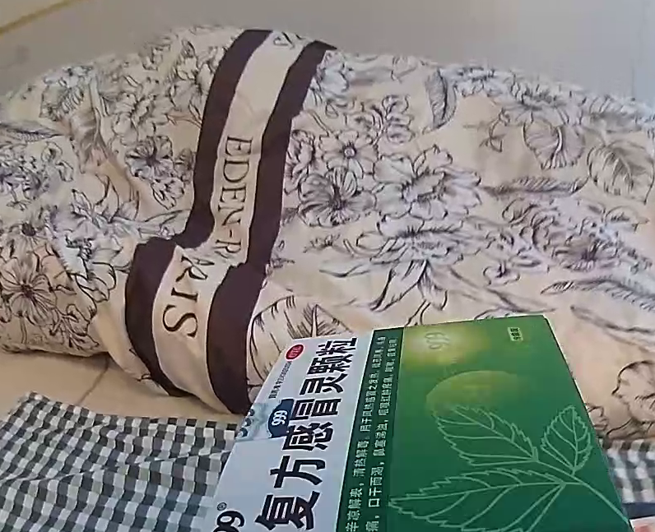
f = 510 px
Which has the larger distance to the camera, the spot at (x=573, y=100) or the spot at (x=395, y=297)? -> spot at (x=573, y=100)
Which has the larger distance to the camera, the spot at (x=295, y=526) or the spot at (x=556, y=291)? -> spot at (x=556, y=291)
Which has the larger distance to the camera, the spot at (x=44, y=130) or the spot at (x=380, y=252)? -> spot at (x=44, y=130)
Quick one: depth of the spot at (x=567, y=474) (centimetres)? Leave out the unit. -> 7.5
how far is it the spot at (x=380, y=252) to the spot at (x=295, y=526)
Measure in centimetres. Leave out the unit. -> 46.4
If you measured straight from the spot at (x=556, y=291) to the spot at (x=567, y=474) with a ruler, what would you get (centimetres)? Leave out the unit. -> 38.9
